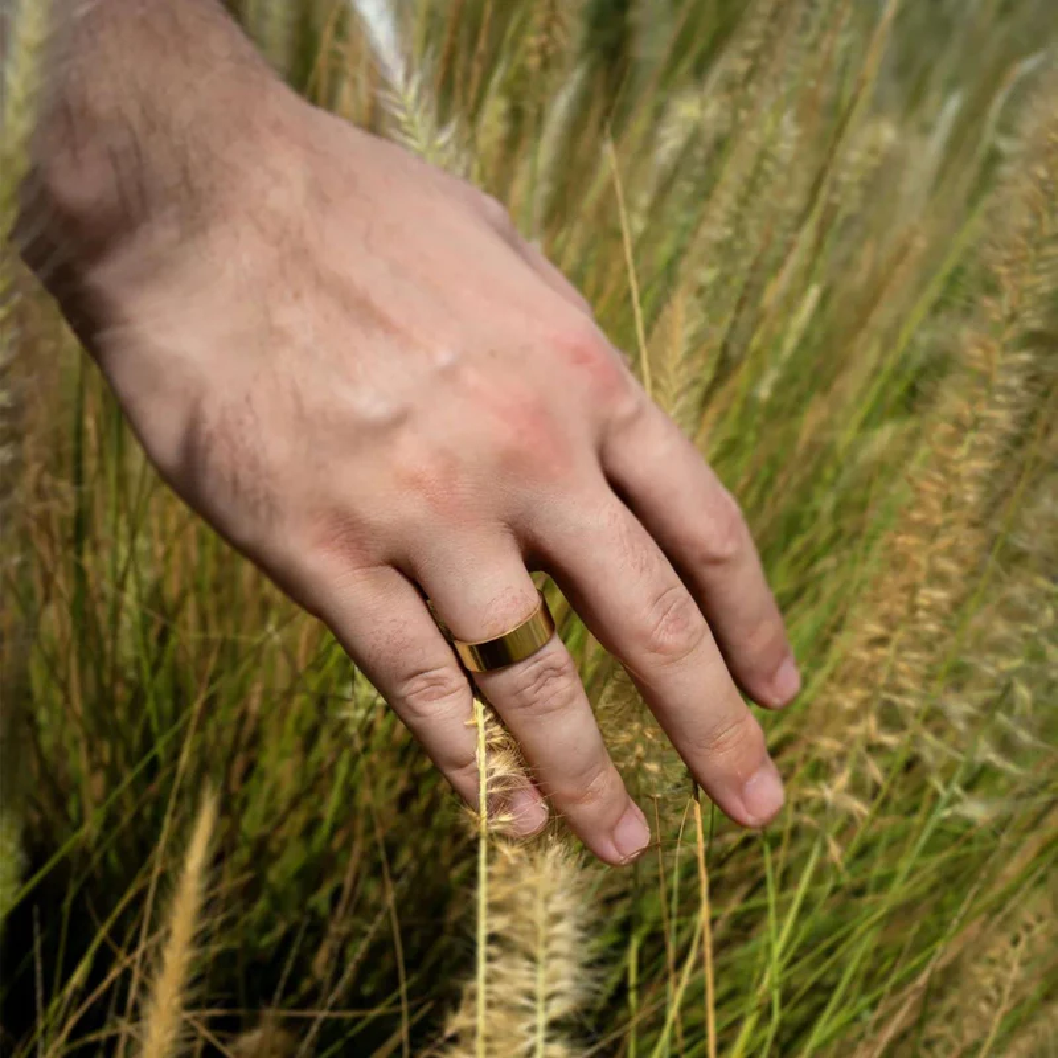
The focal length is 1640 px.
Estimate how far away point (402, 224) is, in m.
0.35
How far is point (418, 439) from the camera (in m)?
0.34
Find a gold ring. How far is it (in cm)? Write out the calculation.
Position in the image: (508, 643)
Endpoints: (464, 664), (553, 620)
Size in the image = sqrt((553 - 464)**2 + (664 - 620)**2) = 99 px
True size ~ 2.1 cm
Depth = focal length * true size / size in the image = 1640 * 2.1 / 99 = 34.8 cm
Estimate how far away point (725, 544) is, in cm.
38.0
